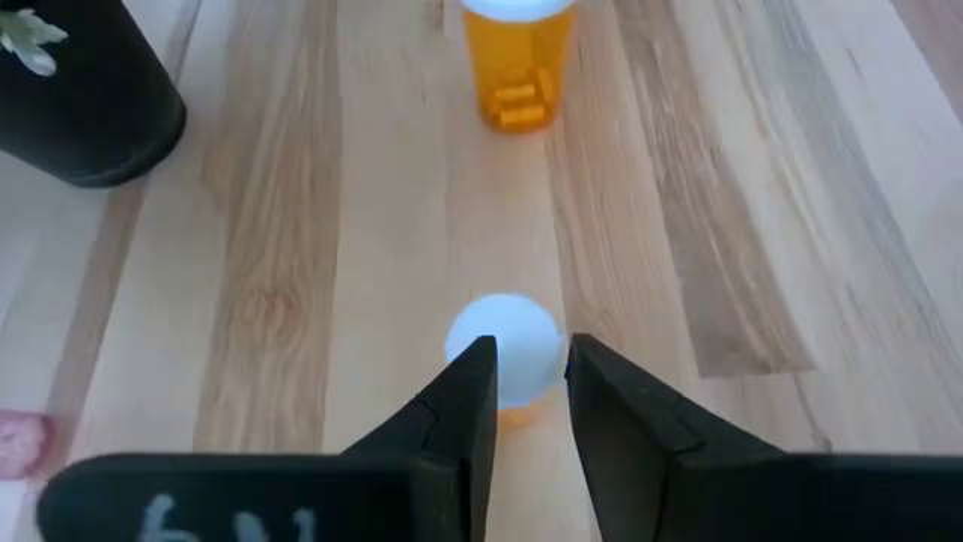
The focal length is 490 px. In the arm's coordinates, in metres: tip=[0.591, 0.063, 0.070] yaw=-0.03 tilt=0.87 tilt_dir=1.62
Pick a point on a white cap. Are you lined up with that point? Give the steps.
White cap: pixel (503, 315)
Going straight down, the gripper lands at: (536, 356)
Offset right in the picture ≈ -0.007 m
Offset up in the picture ≈ 0.009 m
Picture right, in the arm's axes = (cos(yaw), sin(yaw)) = (cos(-0.03), sin(-0.03)) = (1.000, -0.030)
Picture up, in the arm's axes = (-sin(yaw), cos(yaw)) = (0.030, 1.000)
Move = offset right × picture right + offset up × picture up = -0.007 × (1.000, -0.030) + 0.009 × (0.030, 1.000) = (-0.007, 0.009) m
New position = tip + move = (0.591, 0.063) + (-0.007, 0.009) = (0.584, 0.072) m
Distance to move = √((-0.007)² + 0.009²) = 0.011 m
Lined up (within 0.02 m)? 0.011 < 0.02, so yes
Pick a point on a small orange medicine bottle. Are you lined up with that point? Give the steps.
Small orange medicine bottle: pixel (516, 29)
Going straight down, the gripper lands at: (536, 356)
Offset right in the picture ≈ -0.001 m
Offset up in the picture ≈ 0.116 m
Picture right, in the arm's axes = (cos(yaw), sin(yaw)) = (cos(-0.03), sin(-0.03)) = (1.000, -0.030)
Picture up, in the arm's axes = (-sin(yaw), cos(yaw)) = (0.030, 1.000)
Move = offset right × picture right + offset up × picture up = -0.001 × (1.000, -0.030) + 0.116 × (0.030, 1.000) = (0.002, 0.116) m
New position = tip + move = (0.591, 0.063) + (0.002, 0.116) = (0.593, 0.179) m
Distance to move = √(0.002² + 0.116²) = 0.116 m
Lined up (within 0.02 m)? 0.116 ≥ 0.02, so no
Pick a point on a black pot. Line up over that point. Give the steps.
Black pot: pixel (92, 119)
Going straight down, the gripper lands at: (536, 356)
Offset right in the picture ≈ -0.165 m
Offset up in the picture ≈ 0.104 m
Picture right, in the arm's axes = (cos(yaw), sin(yaw)) = (cos(-0.03), sin(-0.03)) = (1.000, -0.030)
Picture up, in the arm's axes = (-sin(yaw), cos(yaw)) = (0.030, 1.000)
Move = offset right × picture right + offset up × picture up = -0.165 × (1.000, -0.030) + 0.104 × (0.030, 1.000) = (-0.162, 0.109) m
New position = tip + move = (0.591, 0.063) + (-0.162, 0.109) = (0.429, 0.172) m
Distance to move = √((-0.162)² + 0.109²) = 0.195 m
Already lined up (within 0.02 m)? 0.195 ≥ 0.02, so no
